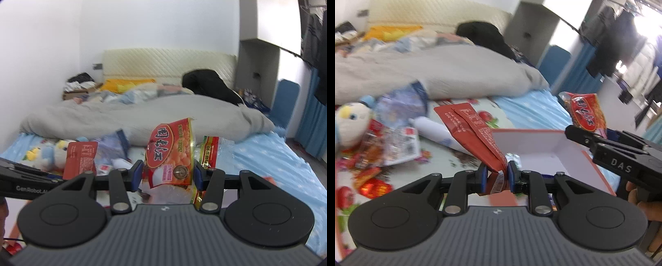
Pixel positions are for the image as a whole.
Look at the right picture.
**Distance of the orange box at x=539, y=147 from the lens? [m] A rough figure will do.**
Estimated at 0.54 meters.

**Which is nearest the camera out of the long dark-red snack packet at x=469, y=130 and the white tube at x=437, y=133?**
Looks like the long dark-red snack packet.

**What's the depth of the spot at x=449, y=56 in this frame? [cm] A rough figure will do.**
The camera is 73 centimeters from the spot at x=449, y=56.

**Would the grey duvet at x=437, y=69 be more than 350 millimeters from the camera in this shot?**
Yes

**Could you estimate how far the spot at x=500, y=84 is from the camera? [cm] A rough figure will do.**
It's 74 centimeters away.

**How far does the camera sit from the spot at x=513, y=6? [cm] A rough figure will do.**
160 centimeters or so.

